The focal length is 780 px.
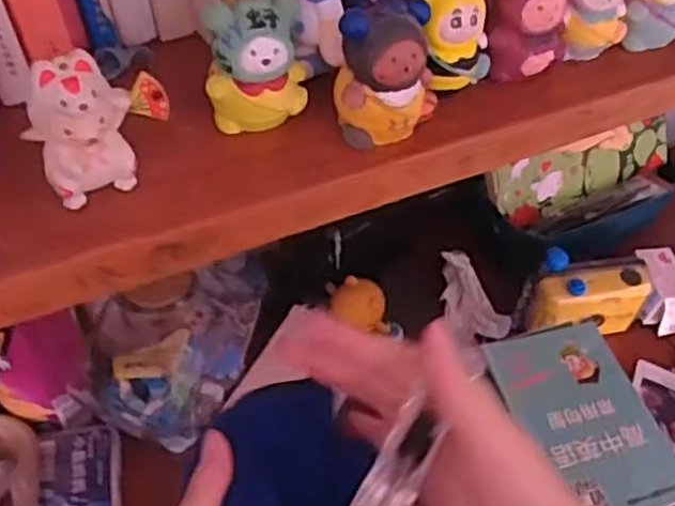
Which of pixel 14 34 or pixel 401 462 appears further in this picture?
pixel 401 462

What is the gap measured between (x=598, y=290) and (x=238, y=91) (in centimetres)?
44.0

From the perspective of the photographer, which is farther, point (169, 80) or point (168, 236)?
point (169, 80)

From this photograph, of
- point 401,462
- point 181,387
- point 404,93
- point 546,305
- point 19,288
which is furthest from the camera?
point 546,305

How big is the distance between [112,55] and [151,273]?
0.100 meters

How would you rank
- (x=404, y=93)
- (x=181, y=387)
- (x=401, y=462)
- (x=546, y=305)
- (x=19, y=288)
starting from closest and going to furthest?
(x=19, y=288) < (x=404, y=93) < (x=401, y=462) < (x=181, y=387) < (x=546, y=305)

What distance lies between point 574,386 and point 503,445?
0.826ft

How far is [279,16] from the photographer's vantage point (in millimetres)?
294

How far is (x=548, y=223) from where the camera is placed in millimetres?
699

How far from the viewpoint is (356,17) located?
11.33 inches

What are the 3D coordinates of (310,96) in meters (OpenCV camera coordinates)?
(-0.011, -0.064, 0.321)

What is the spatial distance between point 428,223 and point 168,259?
1.436 feet

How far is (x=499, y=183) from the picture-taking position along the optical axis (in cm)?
69.1

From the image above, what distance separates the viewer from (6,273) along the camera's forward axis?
0.272 m

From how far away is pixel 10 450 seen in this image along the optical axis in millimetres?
572

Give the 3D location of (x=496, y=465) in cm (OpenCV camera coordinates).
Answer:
(6.7, 8.9, 32.5)

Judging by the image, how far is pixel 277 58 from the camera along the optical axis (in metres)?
0.296

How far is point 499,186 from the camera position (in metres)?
0.691

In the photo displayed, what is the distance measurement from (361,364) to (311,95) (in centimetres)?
11.6

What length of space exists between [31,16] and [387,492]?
0.233 metres

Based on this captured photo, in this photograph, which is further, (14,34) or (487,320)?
(487,320)

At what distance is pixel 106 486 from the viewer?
0.554 meters

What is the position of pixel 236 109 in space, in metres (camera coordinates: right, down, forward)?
(-0.039, -0.056, 0.306)
